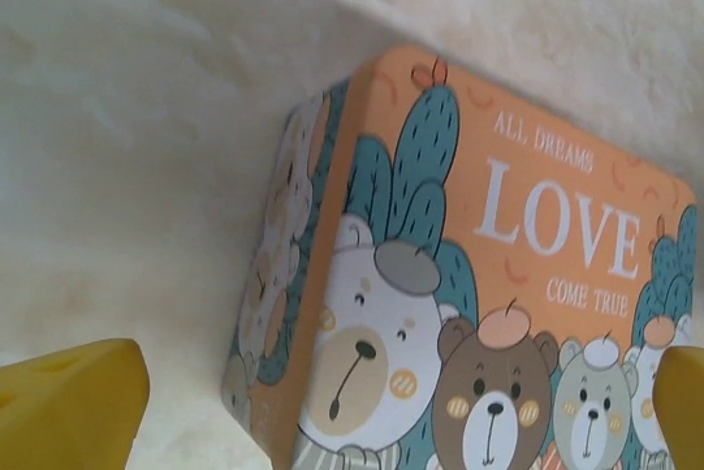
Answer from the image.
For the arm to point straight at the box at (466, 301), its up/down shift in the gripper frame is 0.027 metres down.
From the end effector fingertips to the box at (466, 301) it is 0.063 metres.
